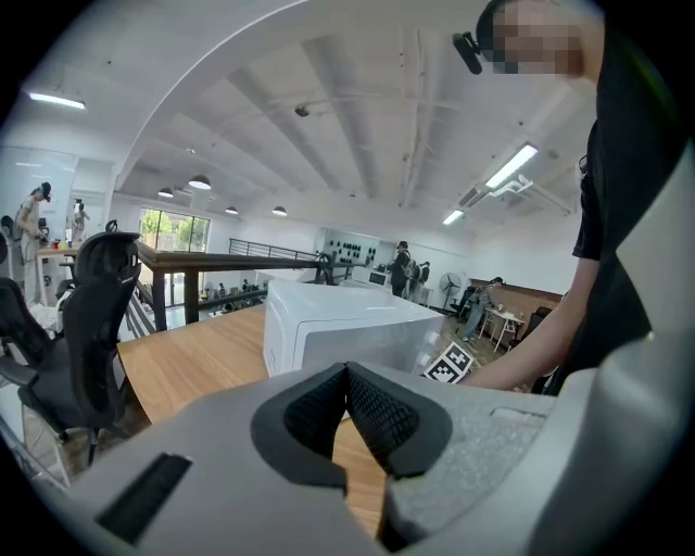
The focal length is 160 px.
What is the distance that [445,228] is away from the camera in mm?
4867

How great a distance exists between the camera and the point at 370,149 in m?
3.10

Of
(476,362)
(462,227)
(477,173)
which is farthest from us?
(462,227)

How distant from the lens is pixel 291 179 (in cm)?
511.3

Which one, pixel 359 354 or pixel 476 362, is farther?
pixel 476 362

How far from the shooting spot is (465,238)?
4.71 meters

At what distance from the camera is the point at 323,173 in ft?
14.90

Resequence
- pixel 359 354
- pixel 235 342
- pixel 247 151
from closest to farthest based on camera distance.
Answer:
pixel 359 354 → pixel 235 342 → pixel 247 151

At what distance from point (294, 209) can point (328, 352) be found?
21.720 ft

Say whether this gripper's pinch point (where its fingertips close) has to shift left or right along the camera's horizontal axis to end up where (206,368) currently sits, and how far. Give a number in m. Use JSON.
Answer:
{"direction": "left", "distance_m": 0.401}

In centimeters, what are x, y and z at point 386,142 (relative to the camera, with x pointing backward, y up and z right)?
(-276.5, 284.3, 81.2)

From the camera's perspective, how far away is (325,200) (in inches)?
223.22

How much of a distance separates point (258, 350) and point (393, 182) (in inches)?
202.70

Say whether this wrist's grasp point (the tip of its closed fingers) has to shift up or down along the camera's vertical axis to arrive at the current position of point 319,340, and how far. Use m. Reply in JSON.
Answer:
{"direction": "down", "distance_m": 0.033}

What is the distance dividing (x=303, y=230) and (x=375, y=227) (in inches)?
101.69

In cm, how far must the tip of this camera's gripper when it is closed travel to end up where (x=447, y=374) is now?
30.8

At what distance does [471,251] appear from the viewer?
183.18 inches

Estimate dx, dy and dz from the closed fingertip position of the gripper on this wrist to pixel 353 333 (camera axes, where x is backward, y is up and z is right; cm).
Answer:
(-15.1, -3.4, 0.3)

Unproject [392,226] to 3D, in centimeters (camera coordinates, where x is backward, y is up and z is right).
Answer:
(-524.9, 181.0, 153.5)

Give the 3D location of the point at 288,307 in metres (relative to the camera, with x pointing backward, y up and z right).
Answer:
(-0.291, -0.051, -0.107)

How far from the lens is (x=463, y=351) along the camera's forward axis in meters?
0.31

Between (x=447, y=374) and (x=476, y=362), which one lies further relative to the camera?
(x=476, y=362)

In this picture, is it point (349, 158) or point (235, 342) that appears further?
point (349, 158)

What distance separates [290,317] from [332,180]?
593.0 centimetres

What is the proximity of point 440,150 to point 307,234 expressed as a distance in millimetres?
4708

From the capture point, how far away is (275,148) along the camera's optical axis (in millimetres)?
3480

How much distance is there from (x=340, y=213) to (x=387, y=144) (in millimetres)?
2994
